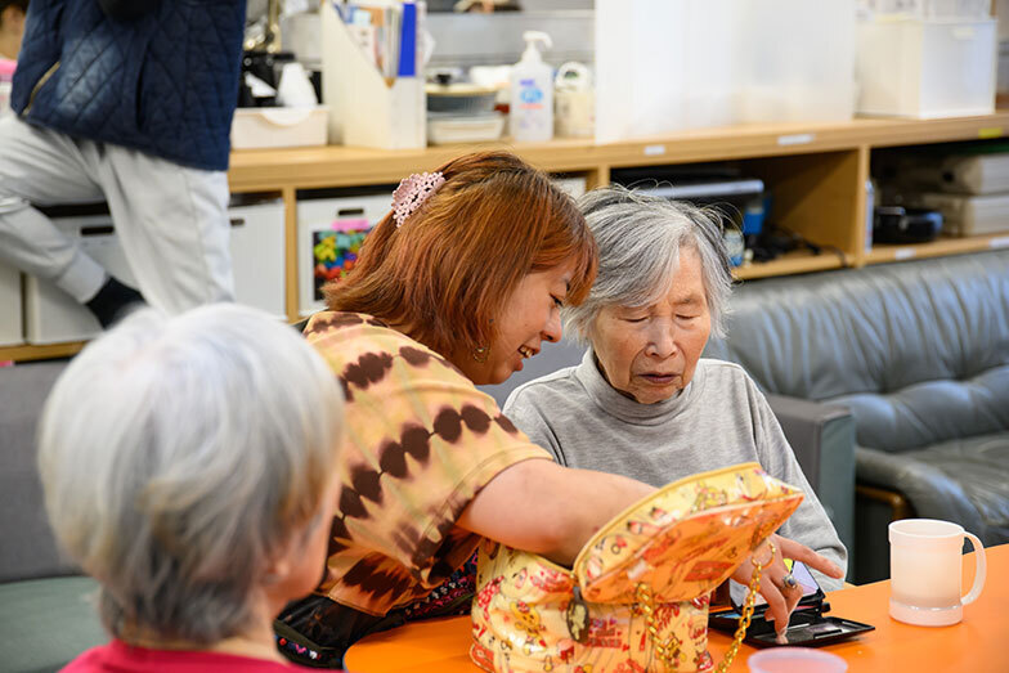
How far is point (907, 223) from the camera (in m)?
4.023
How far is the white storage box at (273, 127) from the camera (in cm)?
310.0
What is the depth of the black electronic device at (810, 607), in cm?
143.1
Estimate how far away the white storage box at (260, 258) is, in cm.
289.8
